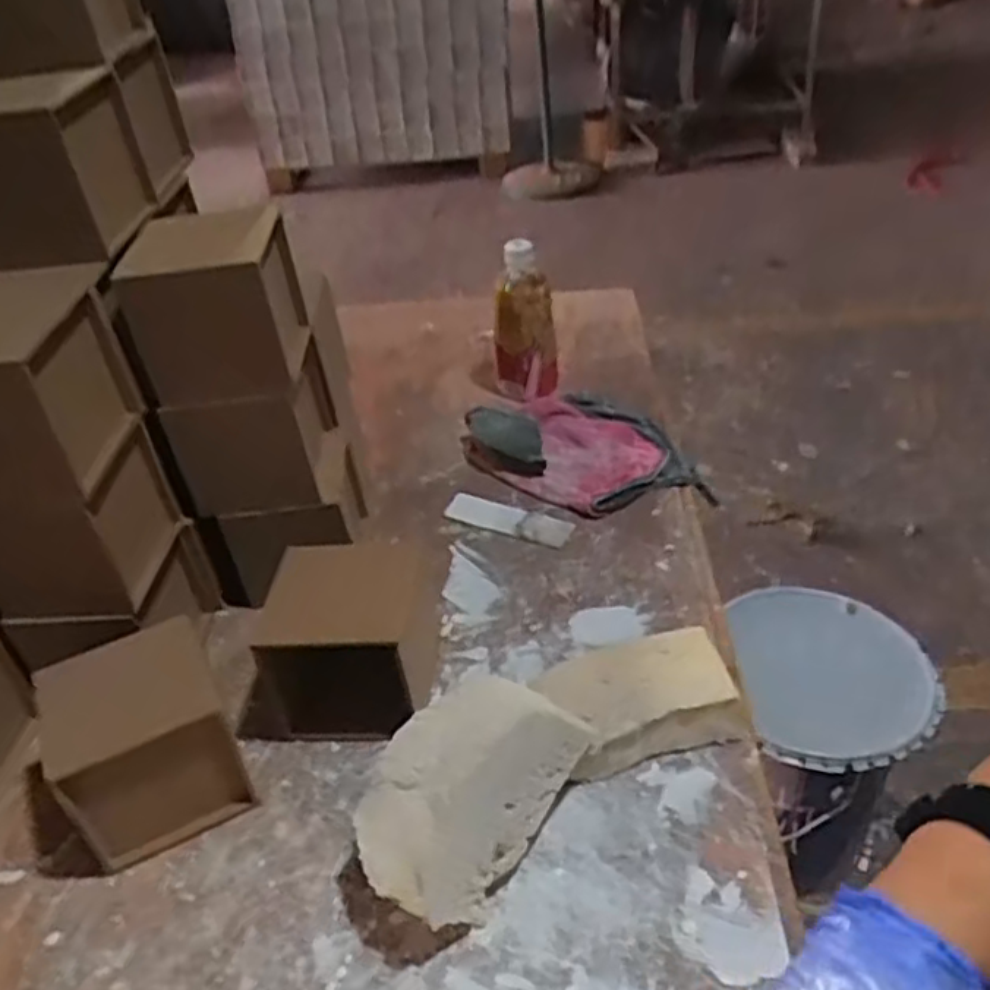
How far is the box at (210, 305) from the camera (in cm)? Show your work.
Edge pixels: (192, 214), (227, 399)
Actual size ~ 15.5 cm
Size in pixels = sqrt((227 - 192)**2 + (399 - 214)**2) = 188 px
Focal length ~ 890 px
Depth = focal length * actual size / size in pixels = 890 * 15.5 / 188 = 73.4 cm
